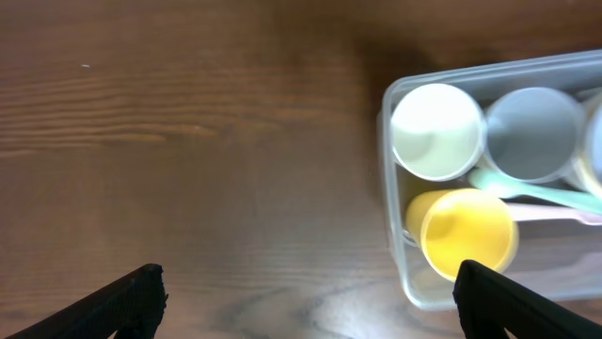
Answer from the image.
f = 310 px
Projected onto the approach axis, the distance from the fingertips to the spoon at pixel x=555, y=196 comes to 200 millimetres.
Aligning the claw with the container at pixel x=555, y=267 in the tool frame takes 276 millimetres to the right and 168 millimetres down.
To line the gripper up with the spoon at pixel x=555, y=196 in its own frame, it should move 262 millimetres to the right and 90 millimetres down.
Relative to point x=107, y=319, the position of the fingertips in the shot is higher.
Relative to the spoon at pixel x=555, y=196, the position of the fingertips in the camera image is lower.
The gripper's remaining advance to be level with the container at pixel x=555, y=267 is 179 millimetres.
